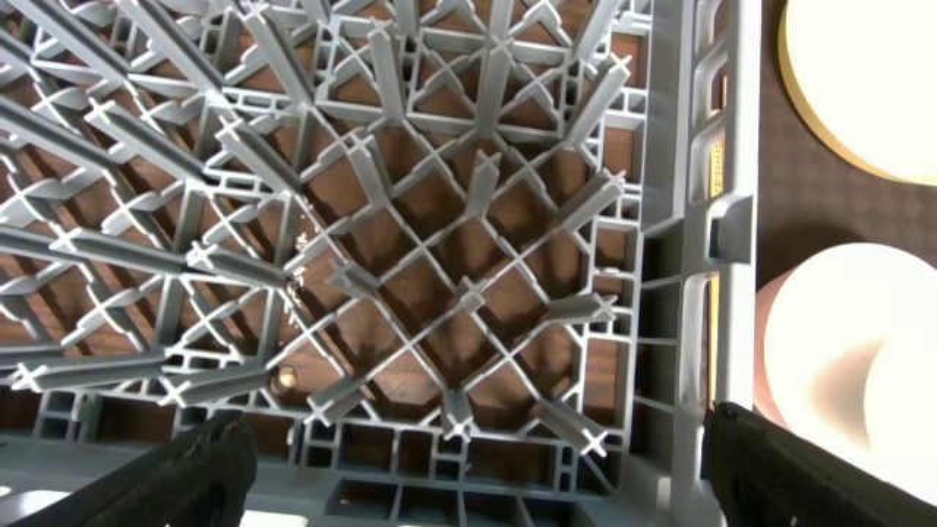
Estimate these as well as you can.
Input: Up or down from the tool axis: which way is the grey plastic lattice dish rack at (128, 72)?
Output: Up.
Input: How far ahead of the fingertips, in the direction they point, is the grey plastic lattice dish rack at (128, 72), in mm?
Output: Approximately 216 mm.
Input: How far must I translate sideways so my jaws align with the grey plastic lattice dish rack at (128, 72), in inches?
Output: Left: 8 in.
